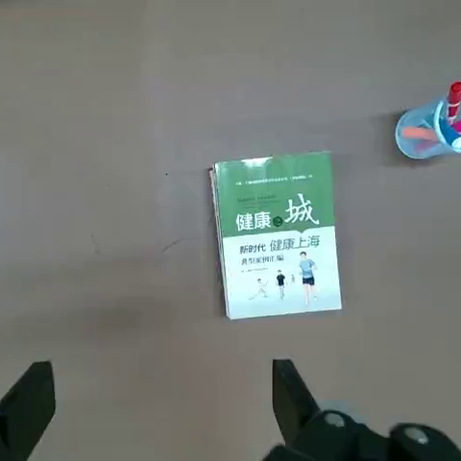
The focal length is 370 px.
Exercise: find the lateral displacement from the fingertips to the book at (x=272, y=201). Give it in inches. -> 5.3in right
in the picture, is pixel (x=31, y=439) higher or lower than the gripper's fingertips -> lower
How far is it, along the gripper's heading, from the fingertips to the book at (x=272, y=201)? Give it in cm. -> 41.1cm
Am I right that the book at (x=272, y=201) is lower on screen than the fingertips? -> no
